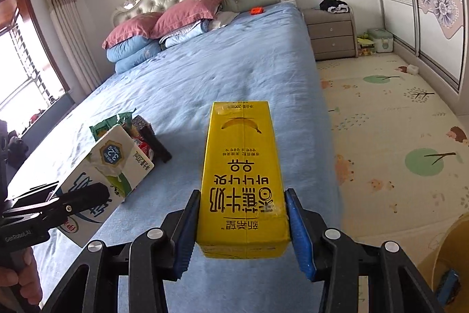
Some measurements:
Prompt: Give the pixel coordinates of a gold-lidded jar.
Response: I don't see any gold-lidded jar in this image.

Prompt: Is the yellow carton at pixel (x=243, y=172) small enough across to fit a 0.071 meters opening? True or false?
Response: true

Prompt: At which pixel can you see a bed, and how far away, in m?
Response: (x=208, y=77), 0.548 meters

